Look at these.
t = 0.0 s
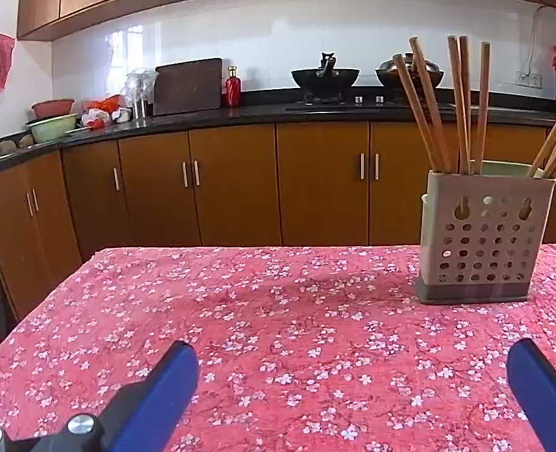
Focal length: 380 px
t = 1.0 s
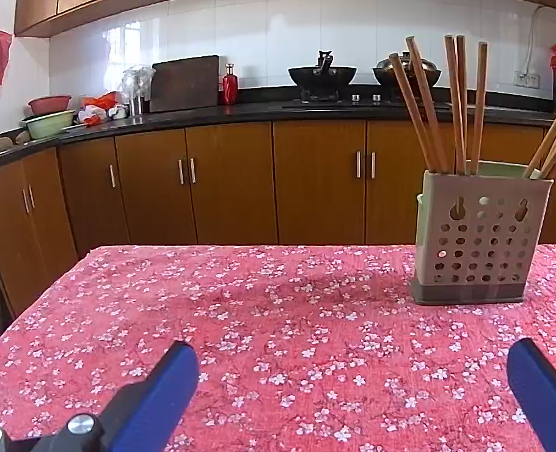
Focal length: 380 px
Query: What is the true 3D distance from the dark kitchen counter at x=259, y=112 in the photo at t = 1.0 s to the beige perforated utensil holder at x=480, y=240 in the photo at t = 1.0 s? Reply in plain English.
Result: Around 4.2 feet, point to point.
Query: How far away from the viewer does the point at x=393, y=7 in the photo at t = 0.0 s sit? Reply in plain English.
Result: Roughly 5.6 feet.
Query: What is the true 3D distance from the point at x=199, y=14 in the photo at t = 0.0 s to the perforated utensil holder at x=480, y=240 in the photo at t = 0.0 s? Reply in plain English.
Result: They're about 6.9 feet apart.
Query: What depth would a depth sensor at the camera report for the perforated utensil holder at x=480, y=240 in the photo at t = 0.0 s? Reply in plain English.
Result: About 1.1 feet from the camera.
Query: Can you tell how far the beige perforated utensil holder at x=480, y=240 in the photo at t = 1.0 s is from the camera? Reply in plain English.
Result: It's roughly 1.1 feet from the lens.
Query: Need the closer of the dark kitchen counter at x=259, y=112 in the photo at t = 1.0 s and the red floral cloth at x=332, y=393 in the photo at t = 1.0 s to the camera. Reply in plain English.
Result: Looks like the red floral cloth.
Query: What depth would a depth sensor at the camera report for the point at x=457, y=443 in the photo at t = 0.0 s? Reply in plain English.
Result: 0.6 feet from the camera.
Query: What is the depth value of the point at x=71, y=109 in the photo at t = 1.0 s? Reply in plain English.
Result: Approximately 7.1 feet.
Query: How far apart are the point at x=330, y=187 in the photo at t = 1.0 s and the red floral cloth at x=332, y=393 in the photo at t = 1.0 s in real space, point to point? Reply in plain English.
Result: roughly 4.3 feet
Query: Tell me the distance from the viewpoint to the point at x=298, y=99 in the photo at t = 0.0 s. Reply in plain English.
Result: Somewhere near 6.3 feet.
